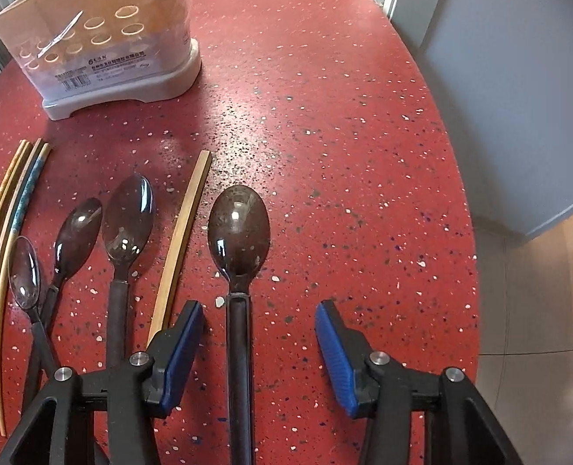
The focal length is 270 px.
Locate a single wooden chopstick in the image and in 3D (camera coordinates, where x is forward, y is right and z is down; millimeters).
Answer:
(178, 248), at (131, -56, 8)

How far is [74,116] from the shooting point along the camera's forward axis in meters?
0.170

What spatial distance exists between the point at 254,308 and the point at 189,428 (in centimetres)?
7.2

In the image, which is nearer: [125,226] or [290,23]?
[125,226]

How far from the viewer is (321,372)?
0.119 metres

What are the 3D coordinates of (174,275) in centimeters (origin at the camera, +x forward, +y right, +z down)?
(12.6, -5.6, 2.2)

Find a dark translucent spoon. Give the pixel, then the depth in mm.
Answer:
(238, 248), 133 mm

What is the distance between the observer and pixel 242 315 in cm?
12.2

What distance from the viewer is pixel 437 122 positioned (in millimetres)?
196

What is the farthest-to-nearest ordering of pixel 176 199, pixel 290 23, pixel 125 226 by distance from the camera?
1. pixel 290 23
2. pixel 176 199
3. pixel 125 226

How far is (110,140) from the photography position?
16.0 cm

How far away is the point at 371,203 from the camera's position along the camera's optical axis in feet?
0.516

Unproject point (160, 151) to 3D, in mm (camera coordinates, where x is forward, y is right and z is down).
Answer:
(159, -82, -55)

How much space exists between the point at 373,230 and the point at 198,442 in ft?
0.486

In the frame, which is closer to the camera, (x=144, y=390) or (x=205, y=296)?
(x=144, y=390)

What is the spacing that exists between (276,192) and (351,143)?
6.7 cm

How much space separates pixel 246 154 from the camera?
163 millimetres

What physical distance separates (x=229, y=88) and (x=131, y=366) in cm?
19.8

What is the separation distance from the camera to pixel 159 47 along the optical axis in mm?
139
